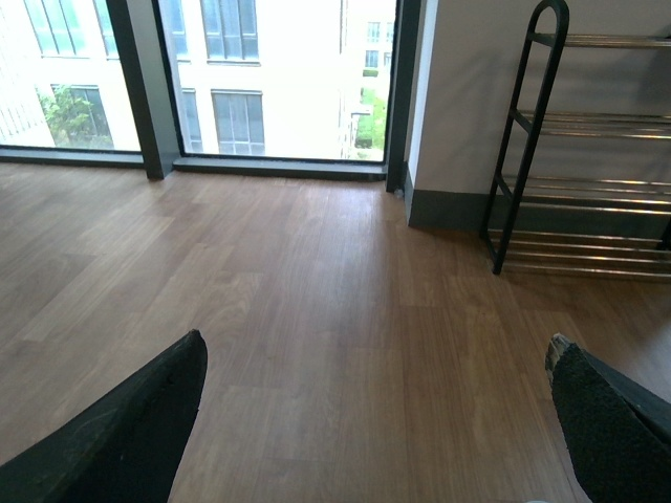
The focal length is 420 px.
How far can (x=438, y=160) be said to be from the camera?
1.142 m

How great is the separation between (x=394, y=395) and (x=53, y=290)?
0.778m

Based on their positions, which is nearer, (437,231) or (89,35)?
(437,231)

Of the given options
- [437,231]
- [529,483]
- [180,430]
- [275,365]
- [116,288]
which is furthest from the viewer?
[437,231]

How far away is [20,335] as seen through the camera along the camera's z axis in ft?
2.628

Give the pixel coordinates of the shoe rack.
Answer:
(587,189)

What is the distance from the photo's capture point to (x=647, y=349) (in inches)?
30.55

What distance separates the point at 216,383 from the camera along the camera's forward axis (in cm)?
70.6

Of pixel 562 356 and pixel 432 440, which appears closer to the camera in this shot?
pixel 562 356

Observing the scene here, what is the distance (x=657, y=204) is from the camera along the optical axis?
1104 millimetres

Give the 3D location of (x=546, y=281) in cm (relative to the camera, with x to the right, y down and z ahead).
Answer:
(48.6, 5.6, 95.1)

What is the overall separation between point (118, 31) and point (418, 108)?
3.296 ft

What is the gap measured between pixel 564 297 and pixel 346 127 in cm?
104.8

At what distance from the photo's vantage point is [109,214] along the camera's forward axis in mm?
1261

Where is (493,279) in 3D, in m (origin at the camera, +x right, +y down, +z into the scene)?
(0.365, 0.052, 0.958)

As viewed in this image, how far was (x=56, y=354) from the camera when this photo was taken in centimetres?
76.0

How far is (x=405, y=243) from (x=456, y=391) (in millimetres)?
480

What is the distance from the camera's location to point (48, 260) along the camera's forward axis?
1033mm
